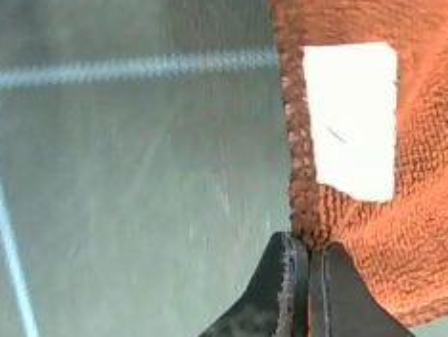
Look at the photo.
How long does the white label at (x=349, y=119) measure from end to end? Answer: Around 3.2 centimeters.
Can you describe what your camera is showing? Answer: The dark fingers of my gripper are at the edge of an orange-brown textured cloth with a white label, lying on a grey-green surface marked by pale lines.
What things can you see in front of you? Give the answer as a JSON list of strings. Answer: ["orange-brown cloth", "white label", "grey-green surface with pale lines", "dark gripper fingers"]
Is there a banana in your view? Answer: No, there is no banana in view.
